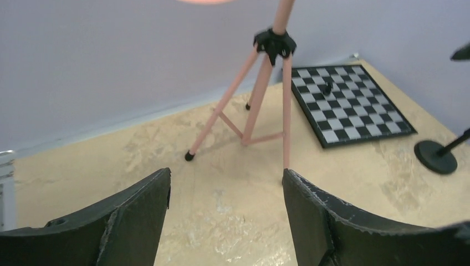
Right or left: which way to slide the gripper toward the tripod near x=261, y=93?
Right.

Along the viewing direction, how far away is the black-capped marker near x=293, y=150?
No black-capped marker in view.

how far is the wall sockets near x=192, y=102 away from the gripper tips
Can't see any wall sockets.

